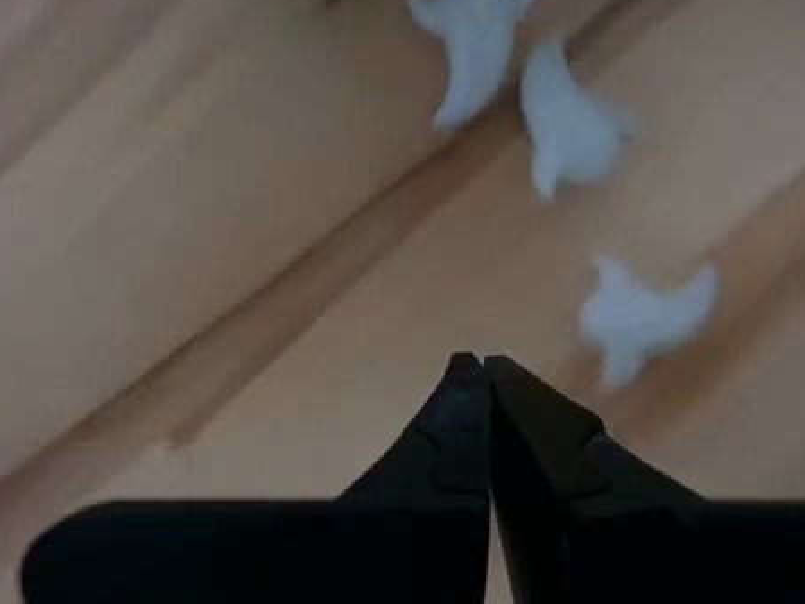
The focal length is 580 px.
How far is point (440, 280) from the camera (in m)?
0.13
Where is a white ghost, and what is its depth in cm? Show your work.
Position in the image: (639, 319)
Edges: (579, 321), (697, 329)
Apparent size = sqrt((697 - 579)**2 + (329 - 321)**2) = 118 px
Actual size ~ 2.6 cm
Depth = focal length * actual size / apparent size = 580 * 2.6 / 118 = 12.8 cm
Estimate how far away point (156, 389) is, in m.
0.13
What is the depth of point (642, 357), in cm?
12.9
